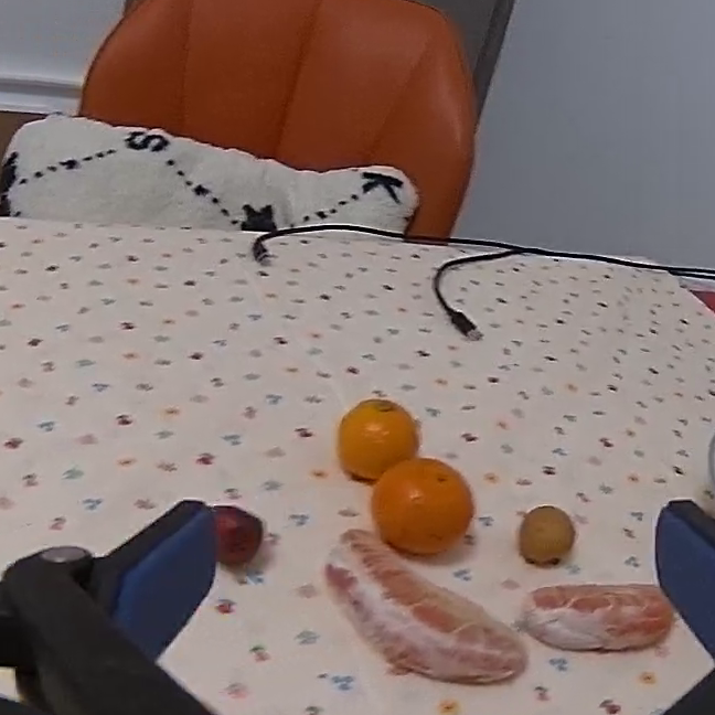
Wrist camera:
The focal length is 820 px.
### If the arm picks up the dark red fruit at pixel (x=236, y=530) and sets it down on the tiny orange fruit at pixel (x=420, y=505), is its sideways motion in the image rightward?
Yes

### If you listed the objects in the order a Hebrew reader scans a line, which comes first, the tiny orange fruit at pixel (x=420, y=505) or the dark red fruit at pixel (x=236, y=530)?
The tiny orange fruit

